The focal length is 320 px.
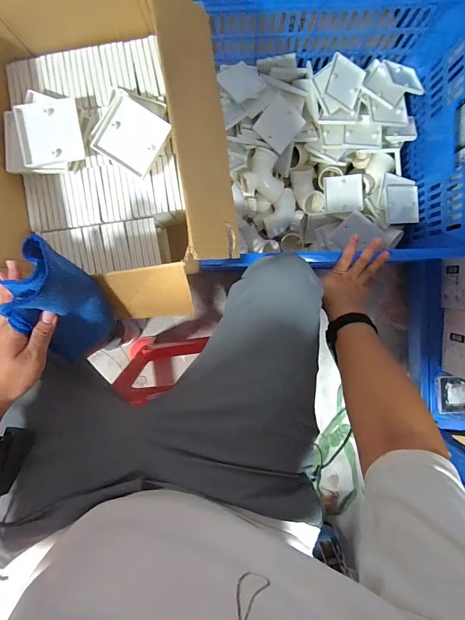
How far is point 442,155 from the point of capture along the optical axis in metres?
0.65

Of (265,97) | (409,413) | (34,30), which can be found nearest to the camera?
(409,413)

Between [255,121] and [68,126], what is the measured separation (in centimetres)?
39.4

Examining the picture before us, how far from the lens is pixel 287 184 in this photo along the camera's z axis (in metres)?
0.82

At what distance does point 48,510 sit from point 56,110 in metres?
0.53

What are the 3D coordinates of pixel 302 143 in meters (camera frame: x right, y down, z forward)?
(0.158, -0.374, 0.716)

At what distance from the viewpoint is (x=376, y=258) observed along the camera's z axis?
22.17 inches

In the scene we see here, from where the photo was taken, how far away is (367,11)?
1.852 feet

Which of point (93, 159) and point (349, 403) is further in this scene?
point (93, 159)

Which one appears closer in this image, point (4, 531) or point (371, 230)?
point (4, 531)

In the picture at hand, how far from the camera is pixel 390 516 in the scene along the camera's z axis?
26.0cm

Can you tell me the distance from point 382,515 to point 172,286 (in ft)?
1.08

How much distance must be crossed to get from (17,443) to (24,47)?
0.54 meters

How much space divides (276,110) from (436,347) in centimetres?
66.4

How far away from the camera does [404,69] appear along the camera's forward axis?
69.5cm

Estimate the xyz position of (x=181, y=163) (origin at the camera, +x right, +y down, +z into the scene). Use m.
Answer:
(-0.062, -0.179, 0.388)

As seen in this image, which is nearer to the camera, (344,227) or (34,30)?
(34,30)

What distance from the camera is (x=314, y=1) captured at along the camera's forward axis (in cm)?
54.2

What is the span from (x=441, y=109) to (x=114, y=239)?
2.222ft

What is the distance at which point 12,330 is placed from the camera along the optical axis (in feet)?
1.20

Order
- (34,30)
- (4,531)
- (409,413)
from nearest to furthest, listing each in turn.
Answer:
(409,413)
(4,531)
(34,30)

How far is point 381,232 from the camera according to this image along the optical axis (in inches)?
28.22

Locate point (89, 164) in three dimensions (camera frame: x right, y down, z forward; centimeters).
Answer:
(-21.6, -22.1, 48.2)
